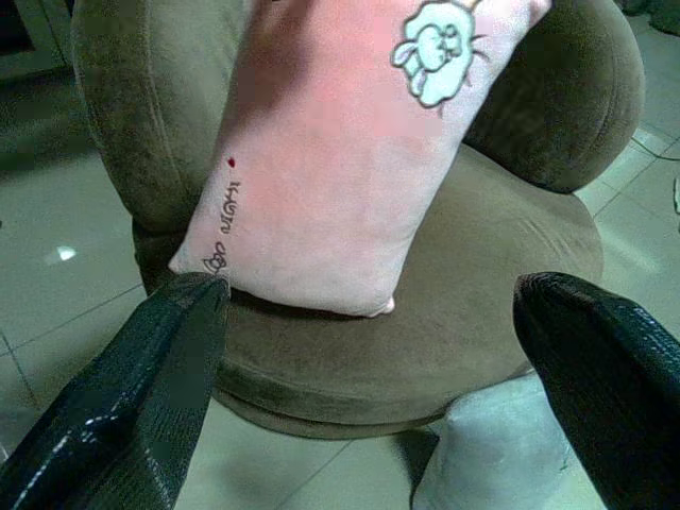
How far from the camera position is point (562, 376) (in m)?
0.086

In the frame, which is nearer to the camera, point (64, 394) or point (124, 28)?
point (64, 394)

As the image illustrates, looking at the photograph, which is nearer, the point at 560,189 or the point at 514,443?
the point at 514,443

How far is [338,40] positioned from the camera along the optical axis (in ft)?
1.197

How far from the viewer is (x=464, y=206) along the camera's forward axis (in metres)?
0.696

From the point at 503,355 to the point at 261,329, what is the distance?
0.314 metres

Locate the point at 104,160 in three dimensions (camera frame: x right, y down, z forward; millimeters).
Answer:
(-307, -121, 575)

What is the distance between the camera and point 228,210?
0.450 meters

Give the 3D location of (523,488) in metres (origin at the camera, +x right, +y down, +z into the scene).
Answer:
(0.233, 0.294, 0.543)

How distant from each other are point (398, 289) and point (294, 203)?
21.1 cm

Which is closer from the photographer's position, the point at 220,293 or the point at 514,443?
the point at 220,293

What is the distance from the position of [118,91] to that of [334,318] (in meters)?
0.372

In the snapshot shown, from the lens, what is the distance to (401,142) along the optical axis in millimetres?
402

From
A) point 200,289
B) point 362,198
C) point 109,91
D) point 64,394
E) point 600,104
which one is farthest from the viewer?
point 600,104

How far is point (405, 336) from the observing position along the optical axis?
54.4 cm

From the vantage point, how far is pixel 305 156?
41.0 centimetres

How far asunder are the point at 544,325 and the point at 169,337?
0.237 ft

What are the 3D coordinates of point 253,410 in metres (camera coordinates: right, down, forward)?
(-0.128, 0.242, 0.666)

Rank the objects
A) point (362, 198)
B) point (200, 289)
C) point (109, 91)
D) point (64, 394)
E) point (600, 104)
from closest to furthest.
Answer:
point (64, 394) → point (200, 289) → point (362, 198) → point (109, 91) → point (600, 104)

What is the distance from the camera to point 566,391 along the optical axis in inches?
3.35

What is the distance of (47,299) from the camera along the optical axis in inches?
36.78

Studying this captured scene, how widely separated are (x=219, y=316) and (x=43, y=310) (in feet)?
3.343

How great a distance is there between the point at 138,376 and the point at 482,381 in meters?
0.563
